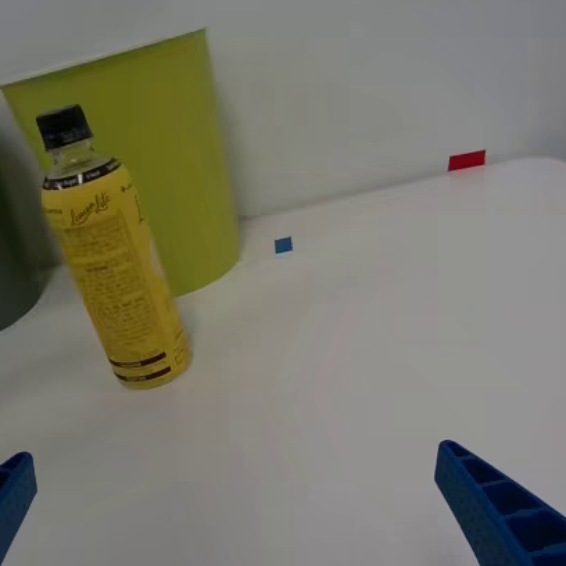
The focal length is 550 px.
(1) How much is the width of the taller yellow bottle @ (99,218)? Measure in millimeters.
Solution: 60 mm.
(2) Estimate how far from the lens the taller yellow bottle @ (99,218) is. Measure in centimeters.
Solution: 35.0 cm.
